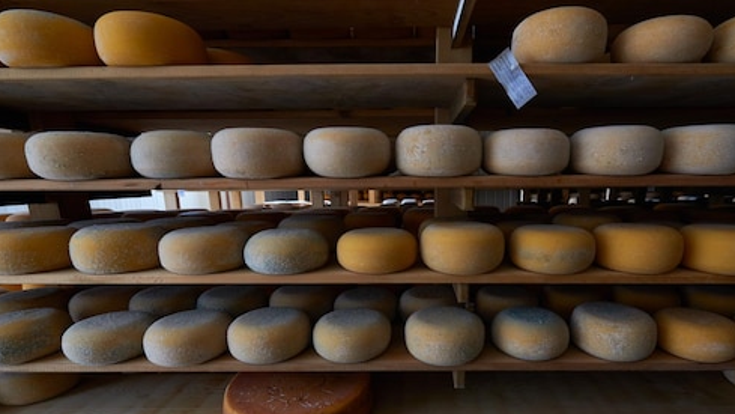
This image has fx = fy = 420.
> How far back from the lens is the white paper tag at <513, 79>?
approx. 102.6 cm
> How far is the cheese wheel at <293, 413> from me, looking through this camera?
approx. 111.9 cm
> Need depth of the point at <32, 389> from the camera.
approx. 131.7 cm
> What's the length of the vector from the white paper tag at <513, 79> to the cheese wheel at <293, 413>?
approx. 102.3 cm
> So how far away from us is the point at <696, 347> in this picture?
approx. 111.5 cm
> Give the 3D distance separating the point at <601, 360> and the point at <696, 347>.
approx. 24.7 cm
